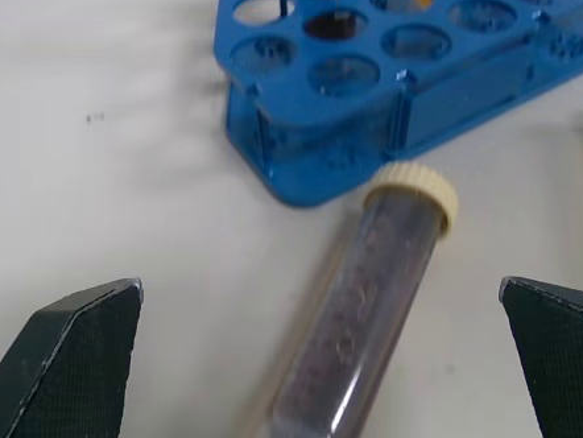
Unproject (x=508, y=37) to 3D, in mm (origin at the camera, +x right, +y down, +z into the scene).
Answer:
(87, -73, 216)

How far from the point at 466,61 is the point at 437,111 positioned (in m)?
0.024

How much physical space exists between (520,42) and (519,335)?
0.165 meters

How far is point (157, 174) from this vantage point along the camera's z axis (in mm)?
238

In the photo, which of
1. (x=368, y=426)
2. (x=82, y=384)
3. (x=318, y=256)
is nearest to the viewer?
(x=82, y=384)

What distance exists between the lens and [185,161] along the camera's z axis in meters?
0.242

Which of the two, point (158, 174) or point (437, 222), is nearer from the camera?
point (437, 222)

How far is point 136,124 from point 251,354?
5.56 inches

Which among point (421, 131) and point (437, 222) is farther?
point (421, 131)

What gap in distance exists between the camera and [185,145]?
0.815 feet

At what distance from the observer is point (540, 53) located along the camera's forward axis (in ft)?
0.899

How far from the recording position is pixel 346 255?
17.5cm

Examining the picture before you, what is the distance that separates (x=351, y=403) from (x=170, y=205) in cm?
12.4

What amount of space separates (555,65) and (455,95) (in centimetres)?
7.8

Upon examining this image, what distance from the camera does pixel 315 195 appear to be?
216 mm

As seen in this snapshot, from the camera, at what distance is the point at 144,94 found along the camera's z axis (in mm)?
276

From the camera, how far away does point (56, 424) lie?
6.3cm

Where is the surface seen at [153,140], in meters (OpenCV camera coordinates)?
(-0.066, -0.038, 0.253)

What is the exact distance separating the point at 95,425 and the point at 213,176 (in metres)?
0.168

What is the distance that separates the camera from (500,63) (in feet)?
0.745

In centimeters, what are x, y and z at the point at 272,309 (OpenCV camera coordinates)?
(-0.7, 3.3, 18.7)

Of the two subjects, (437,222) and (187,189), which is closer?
(437,222)

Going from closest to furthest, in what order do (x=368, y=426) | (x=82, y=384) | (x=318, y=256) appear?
(x=82, y=384), (x=368, y=426), (x=318, y=256)
